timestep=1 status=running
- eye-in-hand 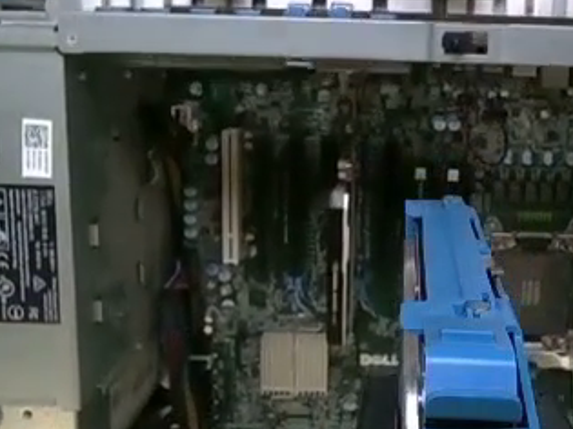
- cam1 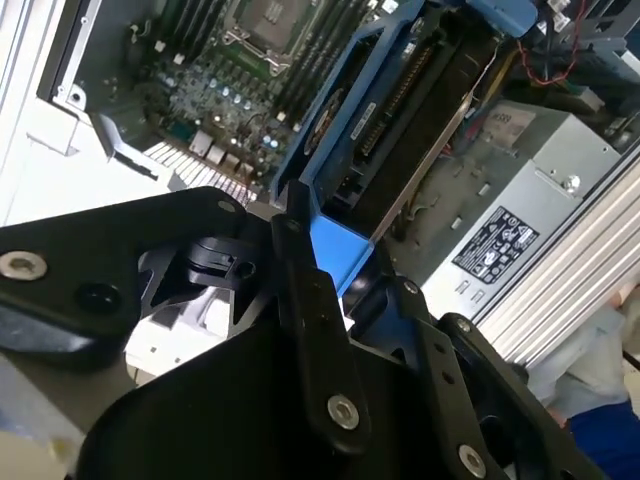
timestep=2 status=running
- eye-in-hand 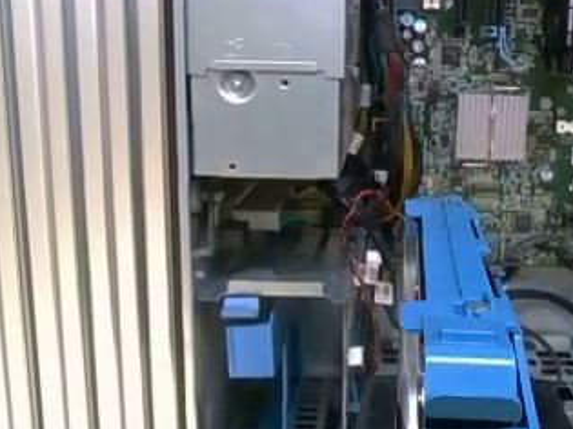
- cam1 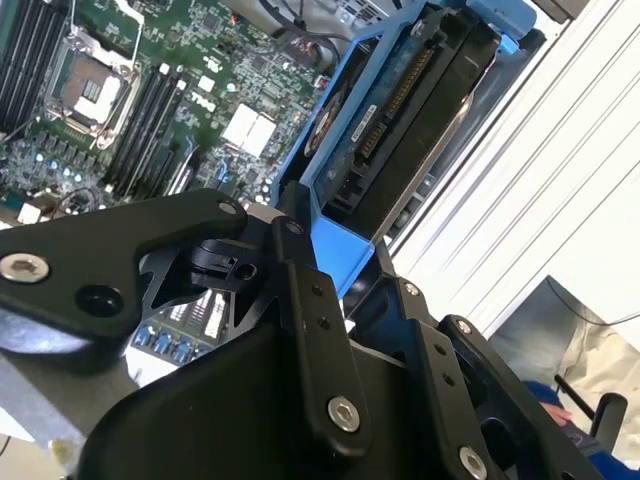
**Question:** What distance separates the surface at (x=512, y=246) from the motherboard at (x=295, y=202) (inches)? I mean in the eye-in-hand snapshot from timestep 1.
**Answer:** Just about 6 in.

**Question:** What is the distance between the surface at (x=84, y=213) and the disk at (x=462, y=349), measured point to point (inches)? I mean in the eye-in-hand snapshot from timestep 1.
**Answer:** 10 in or so.

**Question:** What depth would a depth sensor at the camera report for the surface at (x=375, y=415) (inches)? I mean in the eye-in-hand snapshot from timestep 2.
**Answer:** The camera is 5 in from the surface at (x=375, y=415).

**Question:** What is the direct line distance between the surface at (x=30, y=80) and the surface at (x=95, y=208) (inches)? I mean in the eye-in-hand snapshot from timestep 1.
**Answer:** About 3 in.

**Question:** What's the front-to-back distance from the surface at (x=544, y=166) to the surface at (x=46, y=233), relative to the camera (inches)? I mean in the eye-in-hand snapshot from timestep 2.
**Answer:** Approximately 3 in.

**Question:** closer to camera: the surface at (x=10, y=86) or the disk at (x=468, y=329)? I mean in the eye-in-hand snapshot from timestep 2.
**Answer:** The closer one is the disk at (x=468, y=329).

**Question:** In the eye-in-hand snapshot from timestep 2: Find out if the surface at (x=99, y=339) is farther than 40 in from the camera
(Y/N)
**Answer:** N

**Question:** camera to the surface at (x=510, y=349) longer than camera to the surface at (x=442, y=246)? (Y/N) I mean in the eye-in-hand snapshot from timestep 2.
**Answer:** N

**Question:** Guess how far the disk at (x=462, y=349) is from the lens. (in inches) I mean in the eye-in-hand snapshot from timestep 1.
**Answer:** Somewhere near 5 in.

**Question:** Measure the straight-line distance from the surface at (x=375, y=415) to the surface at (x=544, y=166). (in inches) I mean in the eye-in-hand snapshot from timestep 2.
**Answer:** Somewhere around 14 in.

